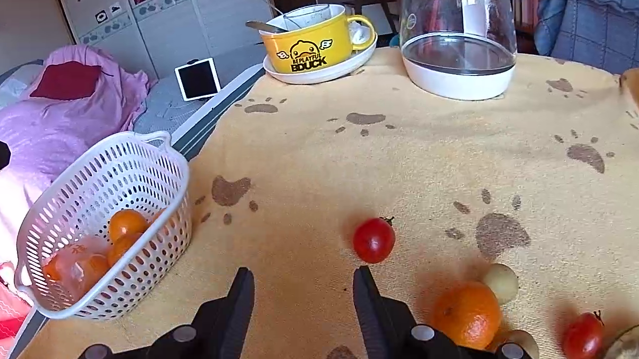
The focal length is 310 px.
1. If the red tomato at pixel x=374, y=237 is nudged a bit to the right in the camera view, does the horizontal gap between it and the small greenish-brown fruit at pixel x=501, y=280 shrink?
yes
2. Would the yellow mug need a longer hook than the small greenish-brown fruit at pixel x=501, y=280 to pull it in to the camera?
yes
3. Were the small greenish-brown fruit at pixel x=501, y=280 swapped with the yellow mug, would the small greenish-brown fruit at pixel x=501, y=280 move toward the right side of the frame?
no
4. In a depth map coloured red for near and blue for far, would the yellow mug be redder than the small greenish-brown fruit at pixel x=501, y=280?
no
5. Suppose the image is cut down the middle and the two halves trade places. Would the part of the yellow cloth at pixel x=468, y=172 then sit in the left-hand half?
yes
